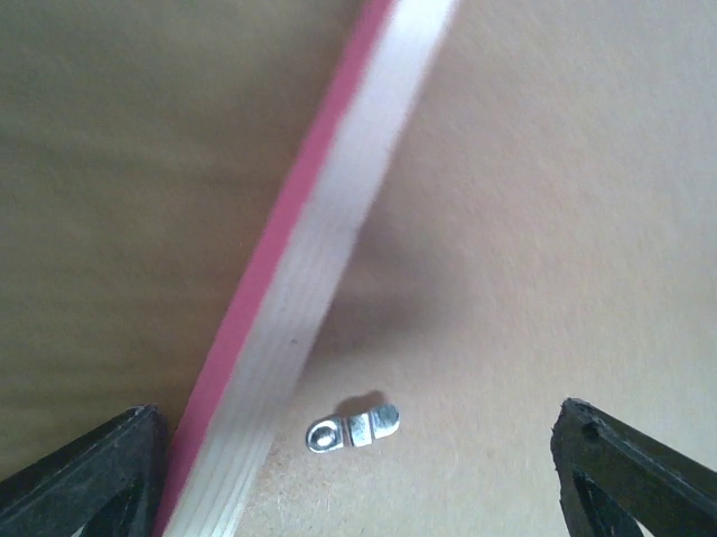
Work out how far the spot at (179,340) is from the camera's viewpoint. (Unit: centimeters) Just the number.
9.8
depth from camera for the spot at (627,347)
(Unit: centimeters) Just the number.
18.5
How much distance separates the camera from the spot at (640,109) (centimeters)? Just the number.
17.2
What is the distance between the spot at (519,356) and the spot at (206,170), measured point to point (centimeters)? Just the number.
11.8
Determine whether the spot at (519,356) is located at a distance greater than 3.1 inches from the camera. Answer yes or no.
yes
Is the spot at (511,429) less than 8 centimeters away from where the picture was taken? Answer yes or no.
no
